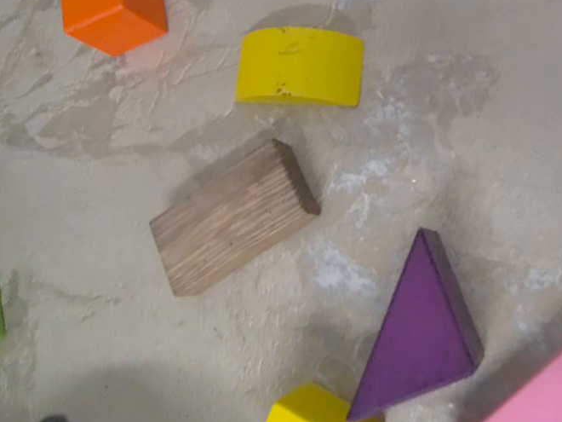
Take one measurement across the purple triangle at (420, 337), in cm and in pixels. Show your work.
True size ~ 3.0 cm
Endpoints: (382, 323), (481, 360)
Apparent size = sqrt((481 - 382)**2 + (360 - 323)**2) = 106 px
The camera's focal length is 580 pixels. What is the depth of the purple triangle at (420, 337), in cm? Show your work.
Depth = focal length * true size / apparent size = 580 * 3.0 / 106 = 16.4 cm
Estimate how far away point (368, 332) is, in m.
0.206
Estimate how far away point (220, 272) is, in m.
0.218
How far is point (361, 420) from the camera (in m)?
0.173
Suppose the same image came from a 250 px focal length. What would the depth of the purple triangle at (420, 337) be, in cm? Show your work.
Depth = focal length * true size / apparent size = 250 * 3.0 / 106 = 7.1 cm
